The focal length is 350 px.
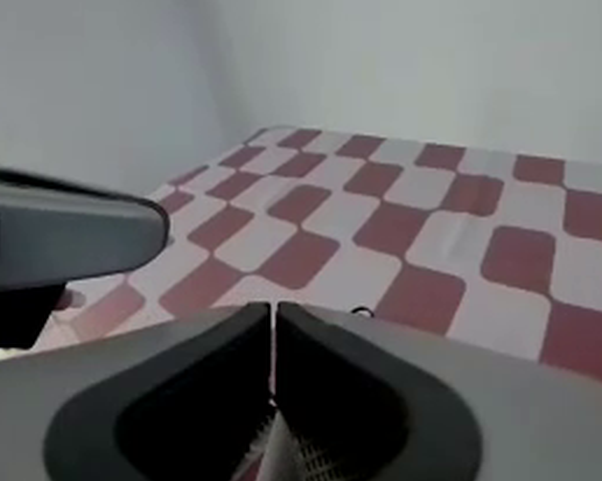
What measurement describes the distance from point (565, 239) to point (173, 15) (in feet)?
5.315

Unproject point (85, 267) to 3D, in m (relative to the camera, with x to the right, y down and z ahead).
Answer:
(-0.076, 0.013, 0.116)

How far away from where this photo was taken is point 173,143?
1515mm

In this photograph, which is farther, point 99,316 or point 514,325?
point 99,316

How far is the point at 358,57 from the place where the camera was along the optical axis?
104.9 cm

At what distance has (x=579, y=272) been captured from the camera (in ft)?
0.956

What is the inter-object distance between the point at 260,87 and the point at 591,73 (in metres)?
1.191

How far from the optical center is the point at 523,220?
0.359m

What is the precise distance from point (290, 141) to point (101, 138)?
99.9 cm

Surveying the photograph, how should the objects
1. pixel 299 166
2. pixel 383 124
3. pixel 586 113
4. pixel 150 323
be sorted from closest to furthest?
pixel 150 323, pixel 299 166, pixel 586 113, pixel 383 124

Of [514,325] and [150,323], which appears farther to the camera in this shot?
[150,323]

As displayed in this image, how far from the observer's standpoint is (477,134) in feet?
3.273

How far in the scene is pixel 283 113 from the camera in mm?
1409

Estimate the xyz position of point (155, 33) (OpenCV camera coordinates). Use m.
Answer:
(-0.636, -0.861, 1.257)

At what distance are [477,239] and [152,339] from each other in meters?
0.349

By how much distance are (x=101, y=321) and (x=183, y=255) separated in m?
0.125

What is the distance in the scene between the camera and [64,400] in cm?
5.6

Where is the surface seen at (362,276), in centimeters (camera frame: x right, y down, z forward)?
(6.1, 3.7, 36.1)

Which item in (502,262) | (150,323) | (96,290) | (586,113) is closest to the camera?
(502,262)

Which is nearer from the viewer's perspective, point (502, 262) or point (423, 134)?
point (502, 262)

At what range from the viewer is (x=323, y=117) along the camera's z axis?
1306 mm

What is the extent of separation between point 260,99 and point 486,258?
51.66 inches

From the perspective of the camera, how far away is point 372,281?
353 mm
